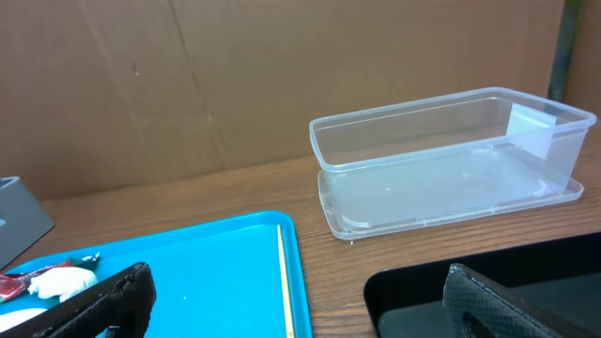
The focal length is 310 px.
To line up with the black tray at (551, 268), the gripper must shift right.
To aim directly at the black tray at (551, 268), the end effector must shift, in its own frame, down.
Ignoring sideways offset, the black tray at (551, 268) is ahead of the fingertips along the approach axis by 5.6 inches.
